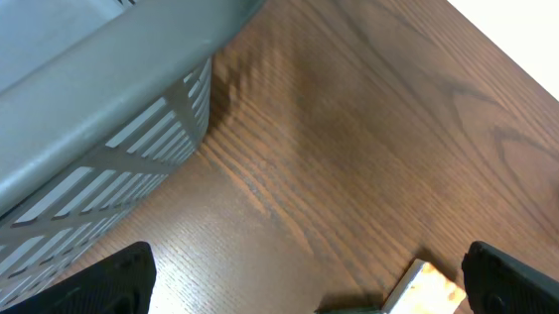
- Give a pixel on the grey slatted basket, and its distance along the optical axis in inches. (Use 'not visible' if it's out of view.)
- (105, 57), 3 inches
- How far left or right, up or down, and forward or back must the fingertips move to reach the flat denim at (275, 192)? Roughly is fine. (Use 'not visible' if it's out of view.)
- not visible
